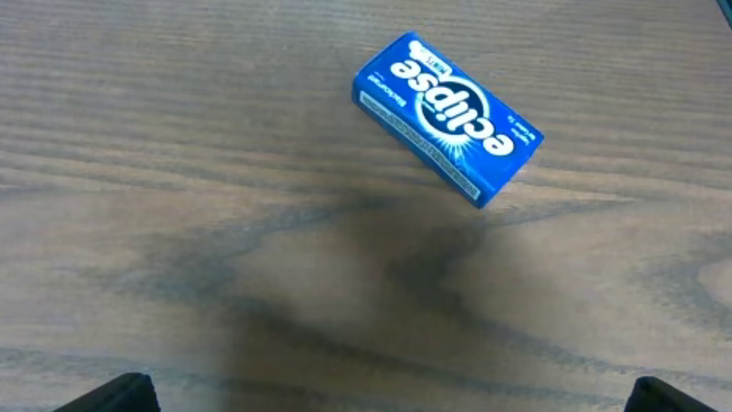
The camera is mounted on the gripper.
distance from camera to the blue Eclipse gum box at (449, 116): 8in
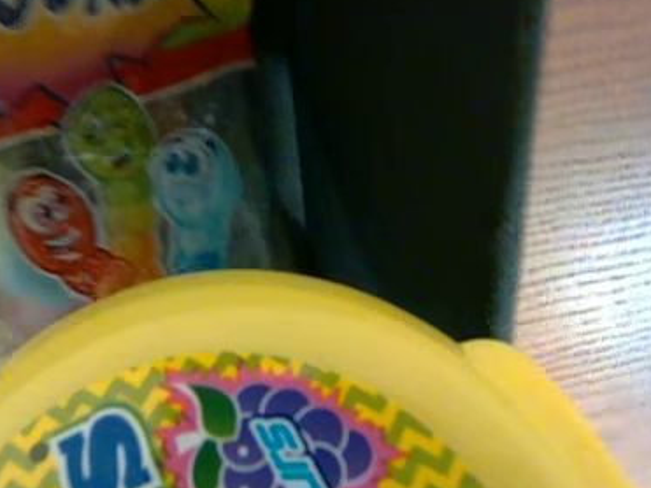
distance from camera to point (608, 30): 6in
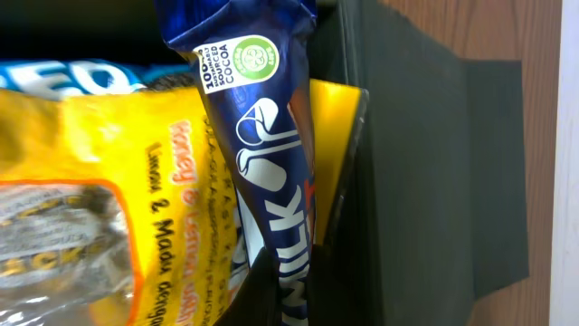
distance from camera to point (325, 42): 4in
